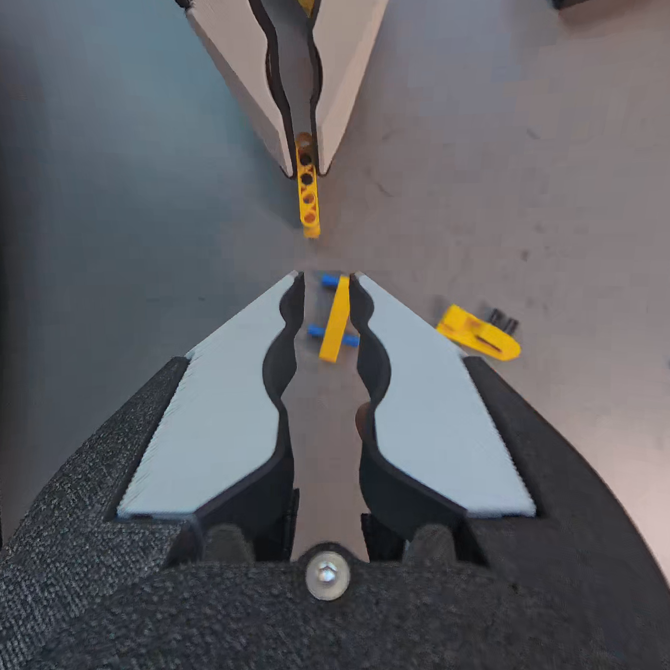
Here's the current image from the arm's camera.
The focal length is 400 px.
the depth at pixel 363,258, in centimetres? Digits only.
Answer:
18.7
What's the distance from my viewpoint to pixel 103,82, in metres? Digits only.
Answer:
0.184
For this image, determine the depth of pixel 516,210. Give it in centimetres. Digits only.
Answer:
18.4
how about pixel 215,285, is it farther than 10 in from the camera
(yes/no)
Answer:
No
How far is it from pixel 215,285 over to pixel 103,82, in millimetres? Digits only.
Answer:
110
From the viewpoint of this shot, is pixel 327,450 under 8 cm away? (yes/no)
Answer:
No
